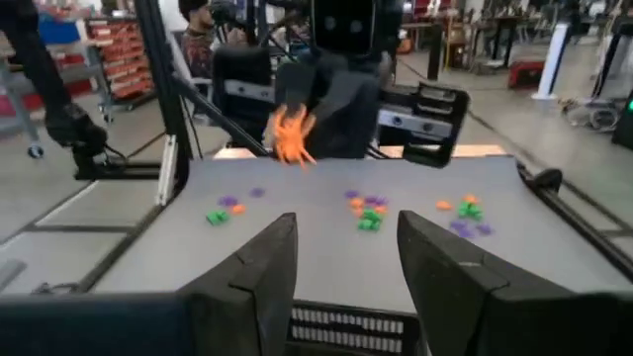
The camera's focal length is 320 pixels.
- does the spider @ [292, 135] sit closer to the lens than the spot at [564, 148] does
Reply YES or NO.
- YES
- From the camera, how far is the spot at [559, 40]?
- 12.9 ft
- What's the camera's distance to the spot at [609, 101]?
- 10.9 ft
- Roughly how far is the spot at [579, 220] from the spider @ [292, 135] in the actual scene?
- 1.8 ft
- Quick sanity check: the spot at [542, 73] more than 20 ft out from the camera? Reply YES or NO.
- NO
